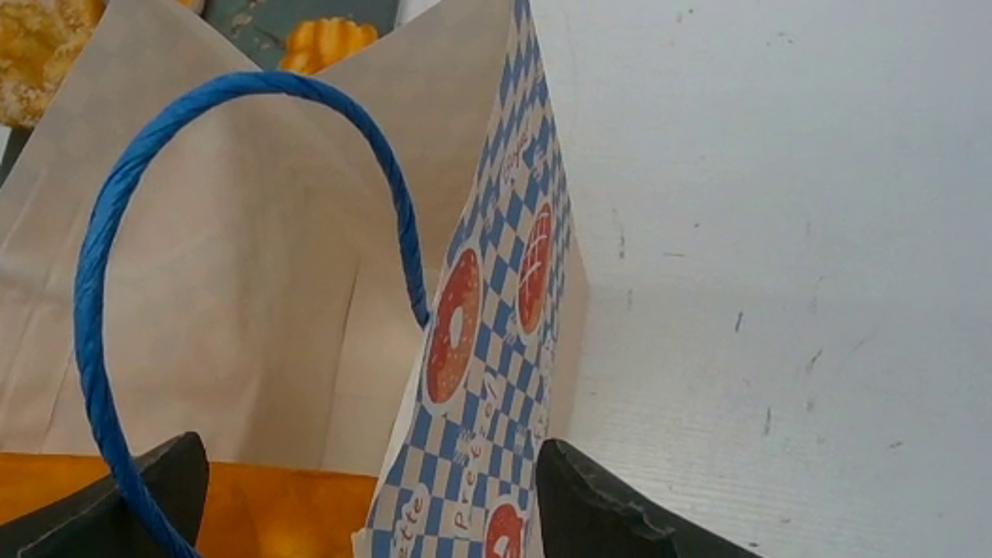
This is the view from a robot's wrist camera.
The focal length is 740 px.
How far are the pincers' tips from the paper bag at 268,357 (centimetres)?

21.8

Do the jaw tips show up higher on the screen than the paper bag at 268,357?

no

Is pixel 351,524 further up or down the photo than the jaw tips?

down

